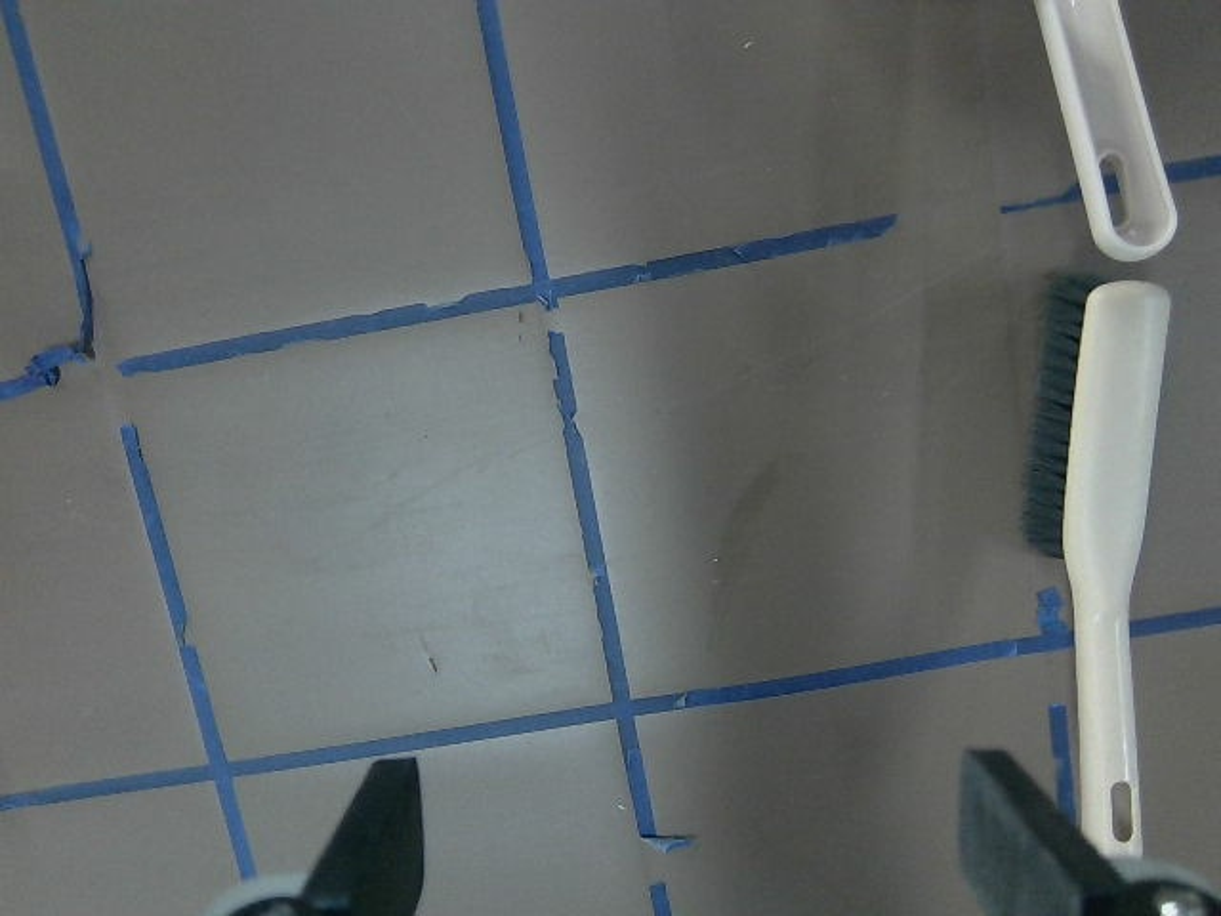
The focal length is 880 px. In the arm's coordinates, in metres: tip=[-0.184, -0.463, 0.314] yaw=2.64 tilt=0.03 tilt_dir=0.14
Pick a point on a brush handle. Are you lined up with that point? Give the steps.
Brush handle: pixel (1117, 390)
Where the gripper would land: (659, 487)
Error right in the picture ~ 0.212 m
Error up in the picture ~ 0.051 m
Picture right, in the arm's axes = (cos(yaw), sin(yaw)) = (cos(2.64), sin(2.64)) = (-0.877, 0.481)
Picture up, in the arm's axes = (-sin(yaw), cos(yaw)) = (-0.481, -0.877)
Move = error right * picture right + error up * picture up = 0.212 * (-0.877, 0.481) + 0.051 * (-0.481, -0.877) = (-0.210, 0.057) m
Goal = tip + move = (-0.184, -0.463) + (-0.210, 0.057) = (-0.394, -0.406) m
Distance to move = sqrt((-0.210)**2 + 0.057**2) = 0.218 m
Lined up (within 0.02 m)? 0.218 >= 0.02, so no
